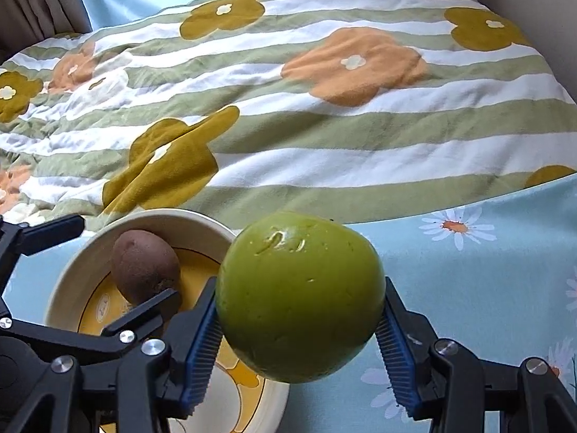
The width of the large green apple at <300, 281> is 5.0 centimetres.
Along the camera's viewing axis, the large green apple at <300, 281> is 8.3 centimetres out.
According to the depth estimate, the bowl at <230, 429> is 15.9 centimetres from the camera.
